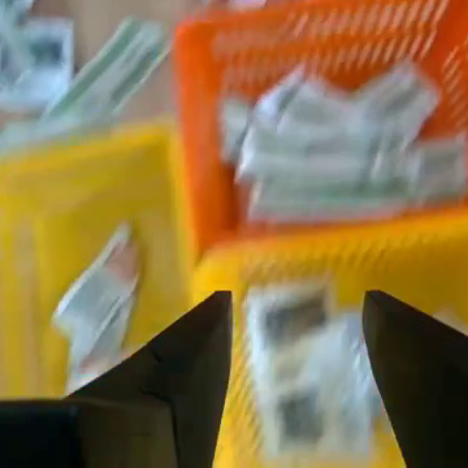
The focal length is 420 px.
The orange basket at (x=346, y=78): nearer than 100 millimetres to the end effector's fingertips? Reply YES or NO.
NO
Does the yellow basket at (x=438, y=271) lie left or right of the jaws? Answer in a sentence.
Measured against the claw, the yellow basket at (x=438, y=271) lies right.
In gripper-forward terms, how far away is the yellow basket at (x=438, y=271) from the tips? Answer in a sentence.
To be level with the yellow basket at (x=438, y=271), the gripper must still advance 10.4 centimetres.
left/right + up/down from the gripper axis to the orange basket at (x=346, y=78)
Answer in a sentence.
Aligning the claw with the orange basket at (x=346, y=78) in the tool frame takes 3.5 centimetres to the right and 5.4 centimetres up.
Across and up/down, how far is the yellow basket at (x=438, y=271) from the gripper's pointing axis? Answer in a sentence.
The in-plane displacement from the gripper axis to the yellow basket at (x=438, y=271) amounts to 8.0 centimetres to the right and 4.0 centimetres down.
